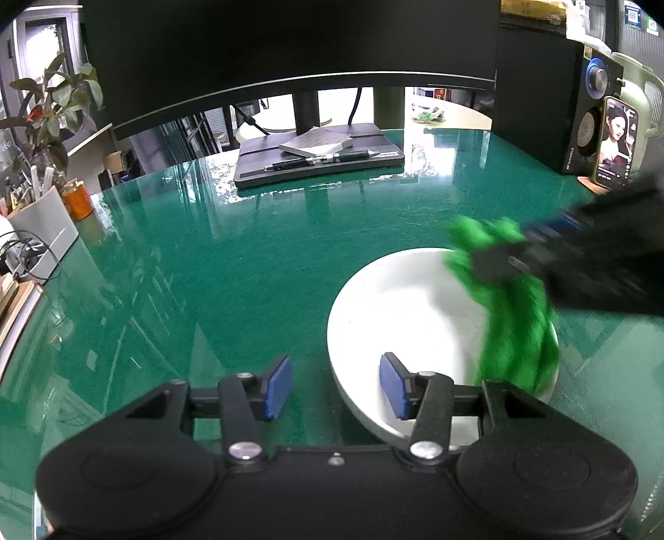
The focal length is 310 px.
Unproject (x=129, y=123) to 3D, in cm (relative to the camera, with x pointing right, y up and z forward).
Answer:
(-27.5, 21.6, 29.6)

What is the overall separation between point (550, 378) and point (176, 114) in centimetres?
44.8

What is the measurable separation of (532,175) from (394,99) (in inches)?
14.57

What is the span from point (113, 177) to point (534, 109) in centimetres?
199.2

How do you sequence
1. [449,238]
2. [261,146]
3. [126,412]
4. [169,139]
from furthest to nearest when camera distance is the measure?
[169,139]
[261,146]
[449,238]
[126,412]

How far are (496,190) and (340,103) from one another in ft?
2.431

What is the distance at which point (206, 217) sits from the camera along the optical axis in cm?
32.9

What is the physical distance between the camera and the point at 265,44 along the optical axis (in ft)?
0.894

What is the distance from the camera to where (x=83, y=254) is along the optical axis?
1.020 ft

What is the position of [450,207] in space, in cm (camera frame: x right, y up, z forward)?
(12.1, 8.6, 30.7)

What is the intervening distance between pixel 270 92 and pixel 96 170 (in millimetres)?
1738

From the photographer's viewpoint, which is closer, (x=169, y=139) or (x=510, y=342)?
(x=510, y=342)

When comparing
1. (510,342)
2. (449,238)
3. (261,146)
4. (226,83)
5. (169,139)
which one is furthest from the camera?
(169,139)

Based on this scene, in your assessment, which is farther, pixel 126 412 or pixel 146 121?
pixel 146 121

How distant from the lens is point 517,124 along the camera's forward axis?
0.434m

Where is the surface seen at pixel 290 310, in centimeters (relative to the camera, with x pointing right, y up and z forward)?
(-3.4, -1.6, 22.2)

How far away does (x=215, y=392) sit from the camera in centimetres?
9.4

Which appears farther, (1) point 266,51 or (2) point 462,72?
(2) point 462,72

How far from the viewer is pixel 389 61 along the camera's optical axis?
31.0 cm

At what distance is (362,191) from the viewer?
337mm

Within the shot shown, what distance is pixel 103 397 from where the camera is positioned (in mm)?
171

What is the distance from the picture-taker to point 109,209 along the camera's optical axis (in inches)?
15.48

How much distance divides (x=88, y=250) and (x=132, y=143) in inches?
63.36
